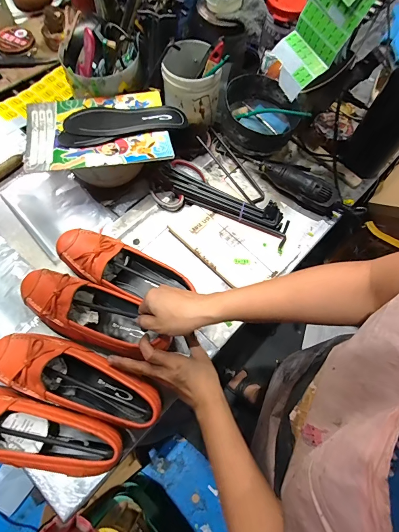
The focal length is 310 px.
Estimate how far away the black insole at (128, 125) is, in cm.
56.6
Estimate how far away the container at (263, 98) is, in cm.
64.5
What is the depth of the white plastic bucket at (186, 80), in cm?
61.5
